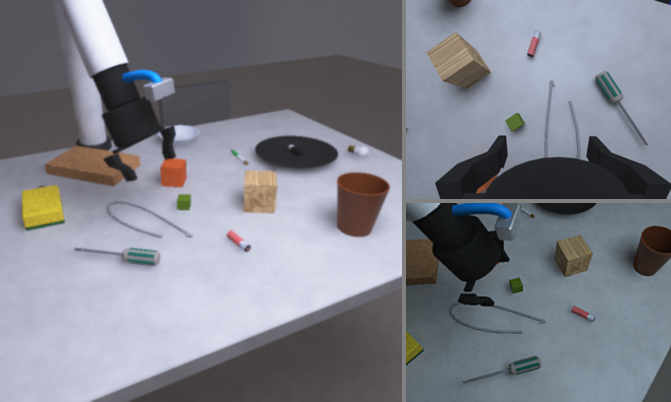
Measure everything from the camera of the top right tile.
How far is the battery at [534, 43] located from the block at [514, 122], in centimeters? 15.2 cm
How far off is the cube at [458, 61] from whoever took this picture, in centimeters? 18.9 cm
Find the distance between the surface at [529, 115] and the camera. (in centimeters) 23.0 cm
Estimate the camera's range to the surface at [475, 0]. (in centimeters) 26.7 cm
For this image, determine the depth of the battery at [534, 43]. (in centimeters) 23.0 cm
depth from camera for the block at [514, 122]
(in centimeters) 20.7 cm
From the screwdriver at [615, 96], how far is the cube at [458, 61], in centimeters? 26.2 cm
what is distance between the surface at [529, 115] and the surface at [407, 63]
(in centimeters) 29.6 cm
